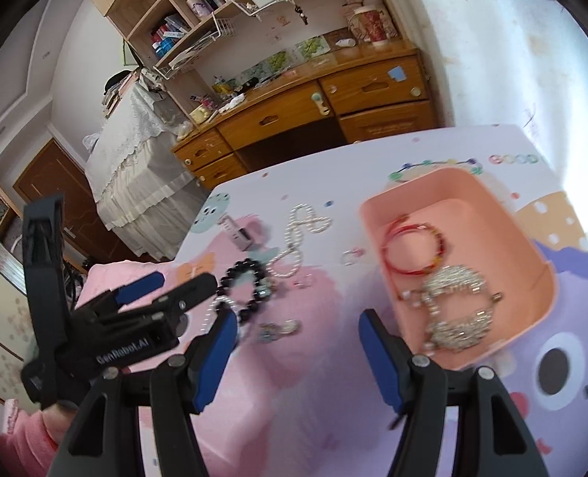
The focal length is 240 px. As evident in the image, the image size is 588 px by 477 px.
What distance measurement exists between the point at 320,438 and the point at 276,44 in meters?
1.46

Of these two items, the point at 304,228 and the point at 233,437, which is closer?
the point at 233,437

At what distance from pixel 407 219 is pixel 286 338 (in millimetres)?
181

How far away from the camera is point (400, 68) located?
0.54m

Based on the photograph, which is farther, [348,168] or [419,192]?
[348,168]

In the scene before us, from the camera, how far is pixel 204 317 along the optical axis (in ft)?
1.01

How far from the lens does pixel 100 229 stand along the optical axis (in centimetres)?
247.4

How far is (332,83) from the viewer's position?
0.65m

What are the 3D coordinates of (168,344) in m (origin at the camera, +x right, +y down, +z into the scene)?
(-0.066, 0.054, 0.104)

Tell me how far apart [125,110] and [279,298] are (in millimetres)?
1507

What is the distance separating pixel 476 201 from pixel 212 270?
369mm

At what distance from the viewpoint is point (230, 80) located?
1.20 meters

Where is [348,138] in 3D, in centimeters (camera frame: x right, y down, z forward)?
(19.8, -36.9, 81.8)

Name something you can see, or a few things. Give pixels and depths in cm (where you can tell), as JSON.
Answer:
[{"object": "black bead bracelet", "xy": [243, 282]}, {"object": "pink tray", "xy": [548, 274]}, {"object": "silver hairpiece", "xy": [456, 314], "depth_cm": 15.8}, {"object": "red bracelet", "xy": [412, 247]}]

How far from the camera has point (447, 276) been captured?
169 mm

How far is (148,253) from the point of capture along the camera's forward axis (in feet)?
6.42

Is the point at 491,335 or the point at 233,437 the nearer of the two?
the point at 491,335

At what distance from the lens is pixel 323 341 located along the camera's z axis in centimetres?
21.1
